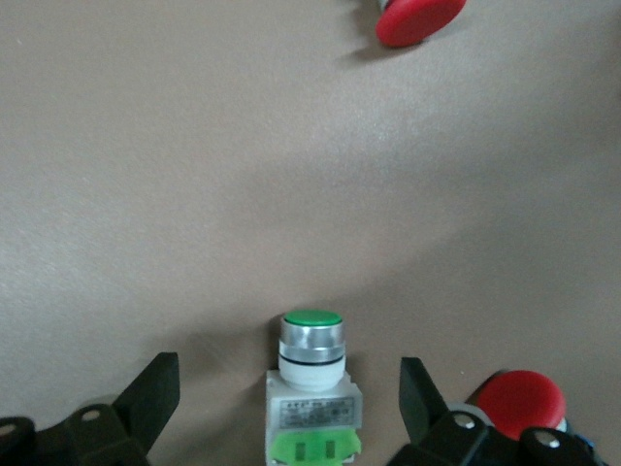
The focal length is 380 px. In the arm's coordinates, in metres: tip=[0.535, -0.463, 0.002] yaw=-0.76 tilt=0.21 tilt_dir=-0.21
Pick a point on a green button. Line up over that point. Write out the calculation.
Green button: pixel (312, 388)
Where the gripper would land: (290, 379)
Gap right in the image ≈ 0.007 m
Gap up in the image ≈ 0.003 m
Image right, in the arm's axes = (cos(yaw), sin(yaw)) = (cos(-0.76), sin(-0.76)) = (0.725, -0.689)
Image up, in the arm's axes = (-sin(yaw), cos(yaw)) = (0.689, 0.725)
Move = gap right * image right + gap up * image up = 0.007 * (0.725, -0.689) + 0.003 * (0.689, 0.725) = (0.007, -0.003) m
Target = tip + move = (0.535, -0.463) + (0.007, -0.003) = (0.542, -0.466) m
Length of the move = sqrt(0.007^2 + (-0.003)^2) = 0.008 m
Lined up before the move (within 0.02 m)? 0.008 < 0.02, so yes
